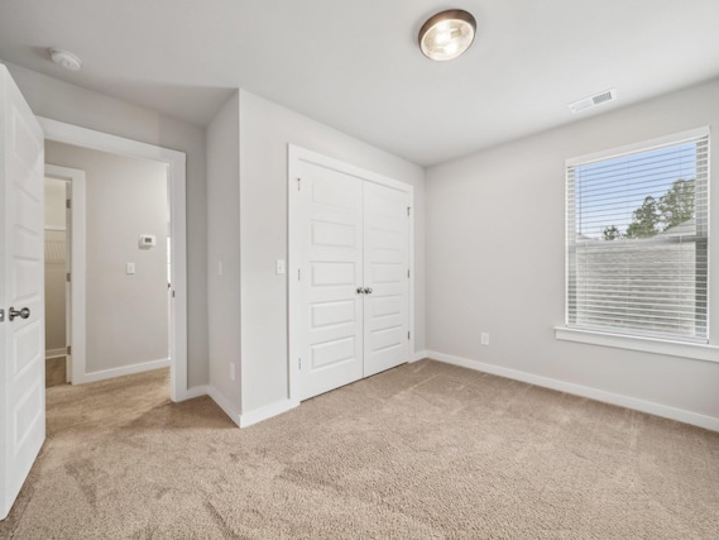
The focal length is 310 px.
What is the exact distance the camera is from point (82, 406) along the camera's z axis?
2649mm

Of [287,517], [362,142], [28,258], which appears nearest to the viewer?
[287,517]

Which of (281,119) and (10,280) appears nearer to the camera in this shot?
(10,280)

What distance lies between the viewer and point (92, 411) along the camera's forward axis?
2559 millimetres

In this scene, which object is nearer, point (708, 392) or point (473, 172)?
point (708, 392)

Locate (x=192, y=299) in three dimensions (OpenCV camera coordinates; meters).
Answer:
(-1.49, 0.26, 2.84)

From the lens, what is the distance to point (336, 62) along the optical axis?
6.71 ft

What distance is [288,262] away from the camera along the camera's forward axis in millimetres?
2590

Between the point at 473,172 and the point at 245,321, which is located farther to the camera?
the point at 473,172

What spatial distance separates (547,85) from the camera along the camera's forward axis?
7.34 ft

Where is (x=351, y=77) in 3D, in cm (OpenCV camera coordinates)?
(-5, -136, 220)

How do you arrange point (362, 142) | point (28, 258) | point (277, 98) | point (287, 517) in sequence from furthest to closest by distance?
point (362, 142)
point (277, 98)
point (28, 258)
point (287, 517)

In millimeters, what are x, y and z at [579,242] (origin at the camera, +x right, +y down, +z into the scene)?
(2016, -253, 2798)

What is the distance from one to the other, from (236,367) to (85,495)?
983 millimetres

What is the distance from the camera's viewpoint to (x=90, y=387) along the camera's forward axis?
10.1 feet

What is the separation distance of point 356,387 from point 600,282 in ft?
7.88

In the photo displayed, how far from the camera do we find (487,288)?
11.2ft

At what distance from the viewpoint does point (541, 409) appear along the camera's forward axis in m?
2.51

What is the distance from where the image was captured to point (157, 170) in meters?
3.70

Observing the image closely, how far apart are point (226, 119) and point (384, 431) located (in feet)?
8.77

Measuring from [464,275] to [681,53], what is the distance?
93.0 inches

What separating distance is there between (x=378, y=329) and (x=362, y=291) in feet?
1.66

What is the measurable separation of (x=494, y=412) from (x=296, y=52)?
9.66 ft
